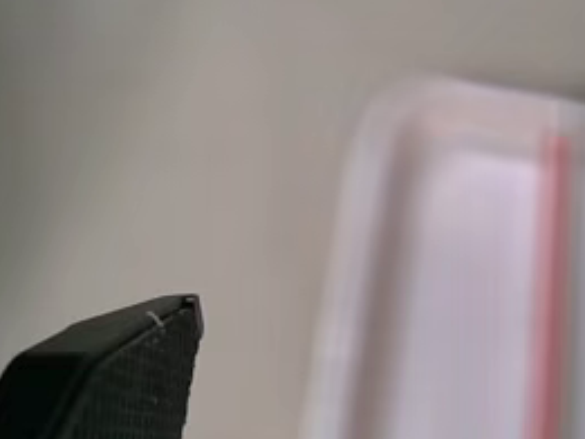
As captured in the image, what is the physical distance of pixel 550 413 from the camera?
164 millimetres

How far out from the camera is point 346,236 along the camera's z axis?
0.179m

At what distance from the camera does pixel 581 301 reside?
172 millimetres

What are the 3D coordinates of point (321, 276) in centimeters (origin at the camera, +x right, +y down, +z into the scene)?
(0.6, 1.1, 17.6)

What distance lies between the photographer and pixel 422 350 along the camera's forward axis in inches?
6.74

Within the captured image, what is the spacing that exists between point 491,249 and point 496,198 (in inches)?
0.46

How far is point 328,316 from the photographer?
0.174 meters

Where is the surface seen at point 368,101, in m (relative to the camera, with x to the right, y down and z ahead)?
(0.017, -0.025, 0.190)

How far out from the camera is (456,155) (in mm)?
186

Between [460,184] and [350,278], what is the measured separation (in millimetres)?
31

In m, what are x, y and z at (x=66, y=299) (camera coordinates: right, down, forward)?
(-0.042, 0.015, 0.175)

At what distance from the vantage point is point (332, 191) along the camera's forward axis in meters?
0.183

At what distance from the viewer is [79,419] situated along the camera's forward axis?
73 mm

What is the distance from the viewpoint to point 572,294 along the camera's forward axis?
0.568ft

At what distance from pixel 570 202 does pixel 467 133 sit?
0.087 feet

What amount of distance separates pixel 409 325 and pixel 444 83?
0.053m

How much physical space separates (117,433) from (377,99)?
0.123m
